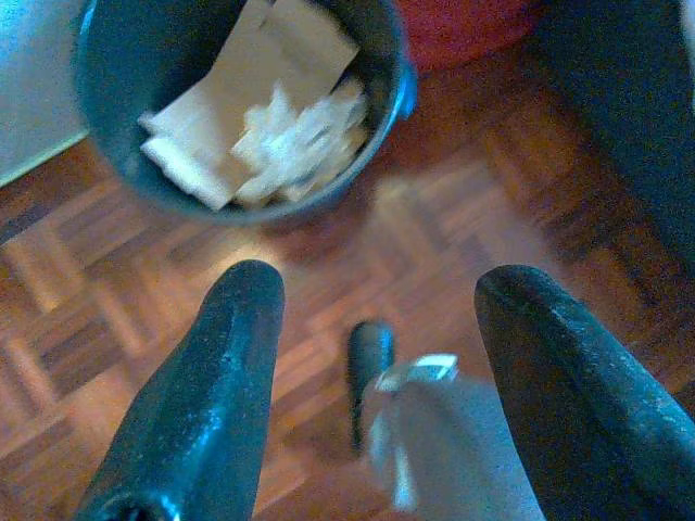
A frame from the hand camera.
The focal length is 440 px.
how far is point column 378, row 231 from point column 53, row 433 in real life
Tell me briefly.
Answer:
570 millimeters or so.
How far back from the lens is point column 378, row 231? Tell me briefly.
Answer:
667 millimeters, roughly.
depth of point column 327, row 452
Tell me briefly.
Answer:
The depth is 644 millimeters.
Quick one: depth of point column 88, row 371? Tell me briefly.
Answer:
Estimated at 657 millimeters.
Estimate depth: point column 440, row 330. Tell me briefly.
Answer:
Around 656 millimeters.
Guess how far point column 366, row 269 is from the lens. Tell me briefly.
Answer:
It's roughly 664 millimeters from the lens.
